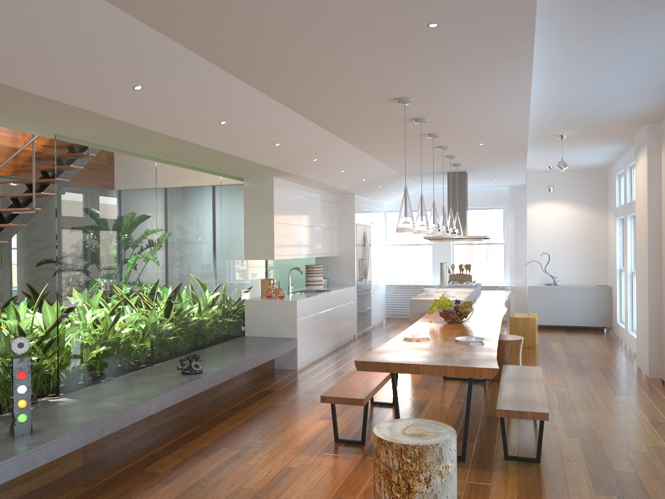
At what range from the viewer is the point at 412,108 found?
4.56 m

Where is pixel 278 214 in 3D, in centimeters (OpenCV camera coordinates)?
(-65, -42, 694)

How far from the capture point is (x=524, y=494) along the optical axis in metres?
3.31

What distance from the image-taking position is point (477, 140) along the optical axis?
5972 mm

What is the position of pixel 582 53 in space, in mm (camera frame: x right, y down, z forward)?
(1666, -1306, 3842)

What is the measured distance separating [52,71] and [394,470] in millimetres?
2714

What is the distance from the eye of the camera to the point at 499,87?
398 cm

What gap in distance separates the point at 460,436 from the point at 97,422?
8.40ft

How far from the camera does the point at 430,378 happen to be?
622 centimetres

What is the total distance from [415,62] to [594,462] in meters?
2.82

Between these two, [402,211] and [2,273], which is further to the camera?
[2,273]

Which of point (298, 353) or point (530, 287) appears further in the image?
point (530, 287)

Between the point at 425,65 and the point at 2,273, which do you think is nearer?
the point at 425,65

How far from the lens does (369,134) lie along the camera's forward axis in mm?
5604

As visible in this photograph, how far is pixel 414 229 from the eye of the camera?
424cm

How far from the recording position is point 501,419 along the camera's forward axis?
12.6ft

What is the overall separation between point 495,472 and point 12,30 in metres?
3.57

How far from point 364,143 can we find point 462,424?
3031mm

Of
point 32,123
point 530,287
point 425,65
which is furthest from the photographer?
point 530,287

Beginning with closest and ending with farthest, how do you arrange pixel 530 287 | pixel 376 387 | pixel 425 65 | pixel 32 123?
1. pixel 425 65
2. pixel 32 123
3. pixel 376 387
4. pixel 530 287

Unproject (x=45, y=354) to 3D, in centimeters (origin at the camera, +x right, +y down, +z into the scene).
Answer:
(-218, 80, 437)

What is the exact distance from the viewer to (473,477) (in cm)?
357

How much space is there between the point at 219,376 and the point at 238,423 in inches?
19.3
